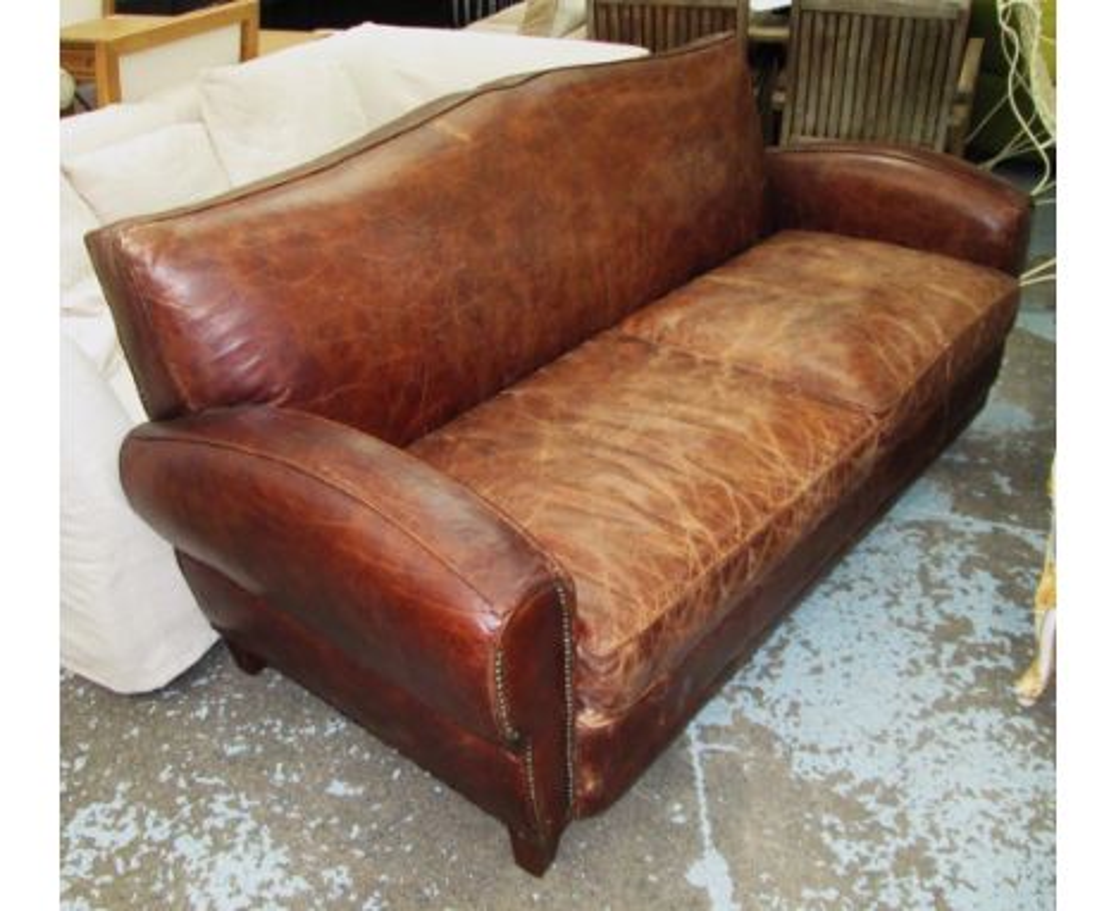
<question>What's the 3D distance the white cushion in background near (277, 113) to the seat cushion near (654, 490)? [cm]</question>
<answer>134.1 cm</answer>
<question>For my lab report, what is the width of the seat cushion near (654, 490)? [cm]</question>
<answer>76.1 cm</answer>
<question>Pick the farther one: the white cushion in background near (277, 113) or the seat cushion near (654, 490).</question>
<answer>The white cushion in background</answer>
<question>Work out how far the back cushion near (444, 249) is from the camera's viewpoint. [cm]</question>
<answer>279.1 cm</answer>
